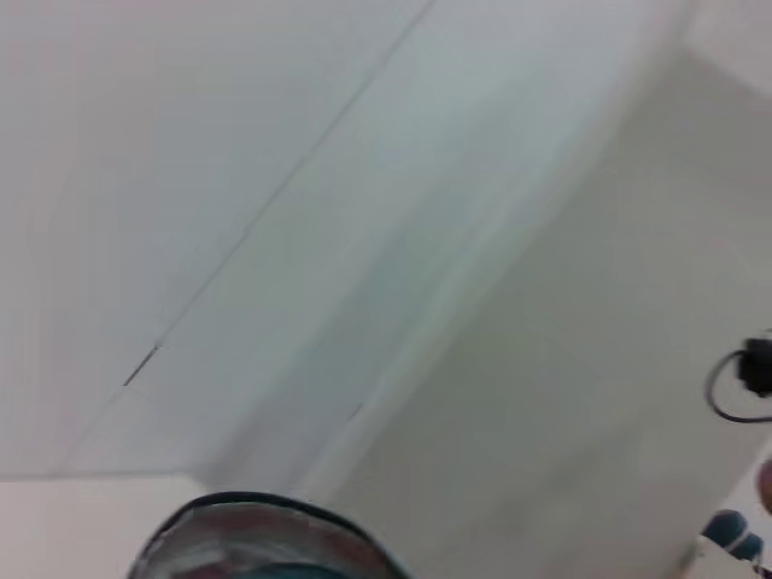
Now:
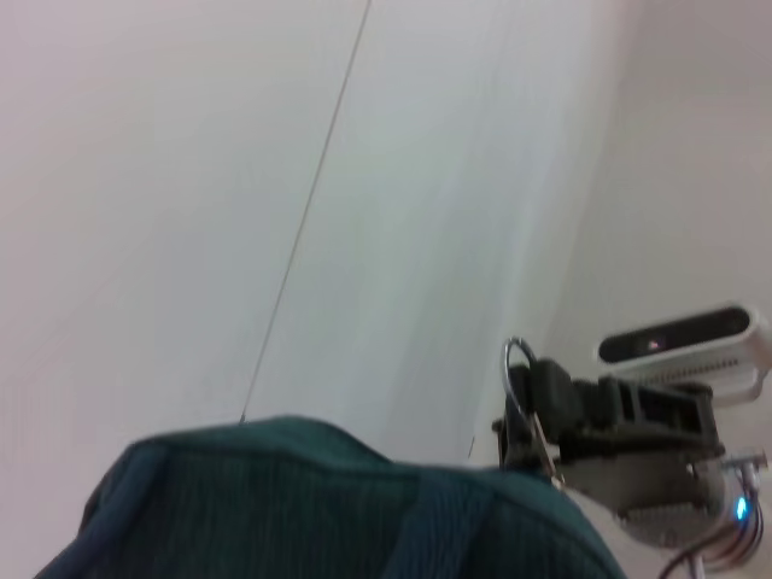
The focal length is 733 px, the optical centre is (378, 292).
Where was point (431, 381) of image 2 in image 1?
[346, 343]
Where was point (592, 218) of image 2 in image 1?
[550, 236]
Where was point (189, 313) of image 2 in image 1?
[149, 228]
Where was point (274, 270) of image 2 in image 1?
[246, 209]
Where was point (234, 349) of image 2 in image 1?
[178, 272]
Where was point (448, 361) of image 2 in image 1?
[369, 329]
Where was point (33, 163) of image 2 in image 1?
[48, 40]
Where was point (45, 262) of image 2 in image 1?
[22, 143]
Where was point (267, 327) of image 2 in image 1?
[217, 260]
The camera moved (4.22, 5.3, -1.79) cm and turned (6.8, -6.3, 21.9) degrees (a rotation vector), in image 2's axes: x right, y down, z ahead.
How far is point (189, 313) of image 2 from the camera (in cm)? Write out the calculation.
In image 1: (149, 228)
Lens distortion: small
Without the rotation = (149, 228) rotated by (-6.8, 6.3, -21.9) degrees = (242, 387)
Disparity in y = 387 - 313 = 74 px
Pixels from centre = 387 - 292 = 95 px
Depth = (focal length · move down - pixels from centre · move ahead) / disparity = (733 · 5.3 - 95 · (-1.79)) / 74 = (3884.9 - (-170.05)) / 74 = 4054.95 / 74 = 54.8 cm
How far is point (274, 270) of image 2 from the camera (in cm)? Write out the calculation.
In image 1: (246, 209)
Lens distortion: small
Without the rotation = (246, 209) rotated by (-6.8, 6.3, -21.9) degrees = (322, 334)
Disparity in y = 334 - 270 = 64 px
Pixels from centre = 334 - 292 = 42 px
Depth = (focal length · move down - pixels from centre · move ahead) / disparity = (733 · 5.3 - 42 · (-1.79)) / 64 = (3884.9 - (-75.18)) / 64 = 3960.08 / 64 = 61.9 cm
